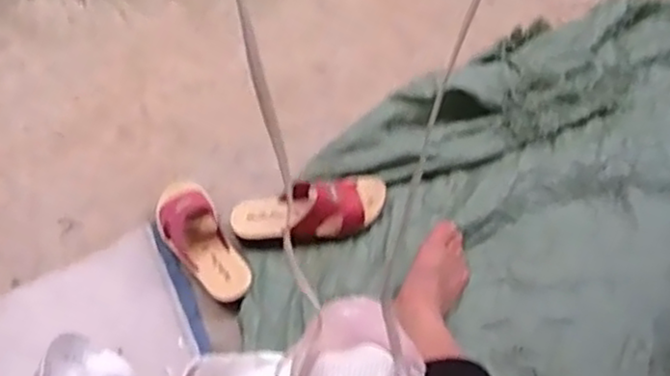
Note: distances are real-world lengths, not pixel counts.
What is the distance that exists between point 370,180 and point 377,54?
304 millimetres

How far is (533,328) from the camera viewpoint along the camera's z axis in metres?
0.941

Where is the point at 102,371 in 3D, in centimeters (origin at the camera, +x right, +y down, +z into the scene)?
(-22.9, 18.1, 69.7)

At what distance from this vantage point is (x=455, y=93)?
1.106 metres

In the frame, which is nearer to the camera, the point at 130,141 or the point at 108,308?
the point at 108,308

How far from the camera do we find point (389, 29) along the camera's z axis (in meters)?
1.324

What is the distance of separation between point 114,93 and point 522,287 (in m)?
0.767

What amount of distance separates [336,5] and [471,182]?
482 millimetres

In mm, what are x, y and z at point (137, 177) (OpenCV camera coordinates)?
(-316, -16, 1131)

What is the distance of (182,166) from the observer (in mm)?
1138

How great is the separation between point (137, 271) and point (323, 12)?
2.023 ft

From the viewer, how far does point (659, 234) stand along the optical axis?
40.57 inches

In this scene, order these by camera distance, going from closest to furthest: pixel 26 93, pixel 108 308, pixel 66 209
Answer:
1. pixel 108 308
2. pixel 66 209
3. pixel 26 93

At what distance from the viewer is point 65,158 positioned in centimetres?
116.3

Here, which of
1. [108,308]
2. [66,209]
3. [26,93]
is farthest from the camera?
[26,93]

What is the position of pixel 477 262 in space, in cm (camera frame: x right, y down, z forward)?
(20.3, 10.7, 101.4)

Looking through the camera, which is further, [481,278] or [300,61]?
[300,61]

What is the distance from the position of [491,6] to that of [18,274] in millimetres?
959

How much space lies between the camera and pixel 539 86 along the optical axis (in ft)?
3.854

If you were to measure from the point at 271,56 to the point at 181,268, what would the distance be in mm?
450

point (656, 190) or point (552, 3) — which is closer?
point (656, 190)

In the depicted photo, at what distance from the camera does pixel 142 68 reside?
1276mm

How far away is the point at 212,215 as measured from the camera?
1037 mm
